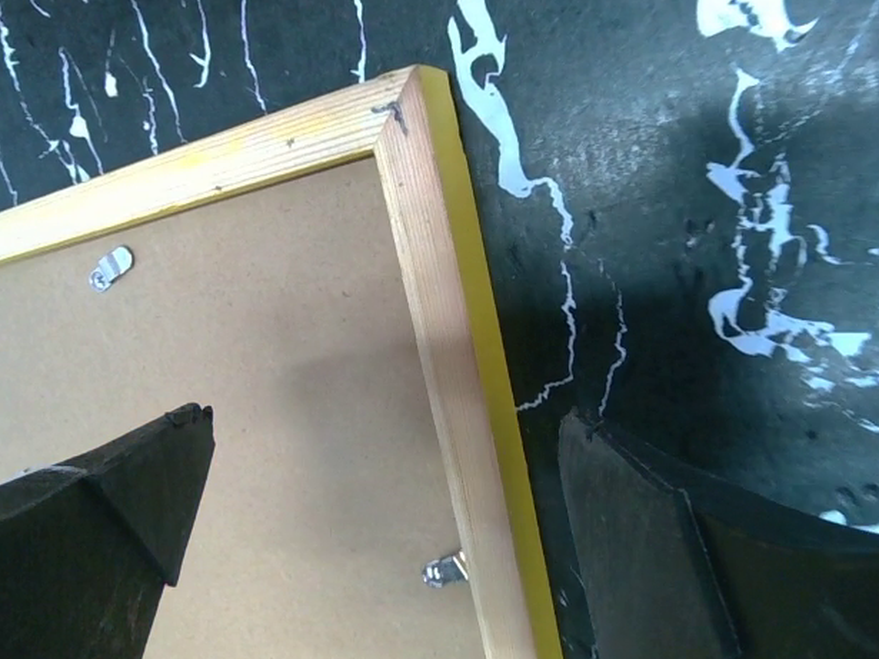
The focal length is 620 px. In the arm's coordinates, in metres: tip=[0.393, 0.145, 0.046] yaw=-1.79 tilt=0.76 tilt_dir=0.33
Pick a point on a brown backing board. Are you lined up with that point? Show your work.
Brown backing board: at (9, 365)
Going straight down, the gripper lands at: (425, 389)
Error right in the image: about -0.175 m
Error up in the image: about -0.012 m (measured parallel to the ground, though from here the point appears above the landing spot)
Image right, in the arm's axes = (cos(yaw), sin(yaw)) = (cos(-1.79), sin(-1.79)) = (-0.217, -0.976)
Image up, in the arm's axes = (-sin(yaw), cos(yaw)) = (0.976, -0.217)
Move = error right * image right + error up * image up = -0.175 * (-0.217, -0.976) + (-0.012) * (0.976, -0.217) = (0.026, 0.173) m
Target = tip + move = (0.393, 0.145) + (0.026, 0.173) = (0.419, 0.318) m
Length of the move = sqrt(0.026^2 + 0.173^2) = 0.175 m
Lined up (within 0.02 m)? 0.175 >= 0.02, so no
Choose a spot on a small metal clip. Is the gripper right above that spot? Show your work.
Small metal clip: at (115, 262)
Going straight down, the gripper lands at: (425, 389)
Error right in the image: about -0.108 m
Error up in the image: about 0.031 m
Image right, in the arm's axes = (cos(yaw), sin(yaw)) = (cos(-1.79), sin(-1.79)) = (-0.217, -0.976)
Image up, in the arm's axes = (-sin(yaw), cos(yaw)) = (0.976, -0.217)
Move = error right * image right + error up * image up = -0.108 * (-0.217, -0.976) + 0.031 * (0.976, -0.217) = (0.054, 0.099) m
Target = tip + move = (0.393, 0.145) + (0.054, 0.099) = (0.447, 0.244) m
Length of the move = sqrt(0.054^2 + 0.099^2) = 0.113 m
Lined up (within 0.02 m)? 0.113 >= 0.02, so no
